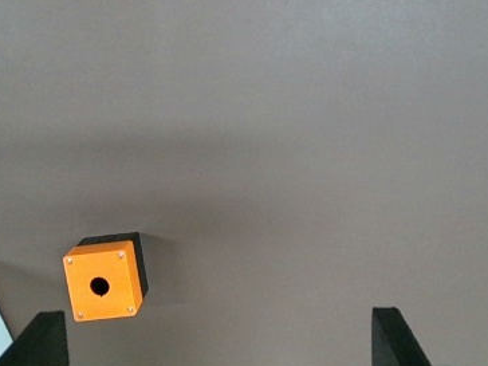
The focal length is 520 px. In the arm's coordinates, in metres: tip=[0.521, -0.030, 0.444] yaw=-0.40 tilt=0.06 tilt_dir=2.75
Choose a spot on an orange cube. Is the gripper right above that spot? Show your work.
Orange cube: at (105, 279)
Spot straight below the gripper: (263, 134)
Error right in the image ≈ -0.175 m
Error up in the image ≈ -0.152 m
Image right, in the arm's axes = (cos(yaw), sin(yaw)) = (cos(-0.40), sin(-0.40)) = (0.921, -0.389)
Image up, in the arm's axes = (-sin(yaw), cos(yaw)) = (0.389, 0.921)
Move = error right × image right + error up × image up = -0.175 × (0.921, -0.389) + (-0.152) × (0.389, 0.921) = (-0.220, -0.072) m
Target = tip + move = (0.521, -0.030) + (-0.220, -0.072) = (0.301, -0.102) m
Length of the move = √((-0.220)² + (-0.072)²) = 0.231 m
Lined up (within 0.02 m)? 0.231 ≥ 0.02, so no
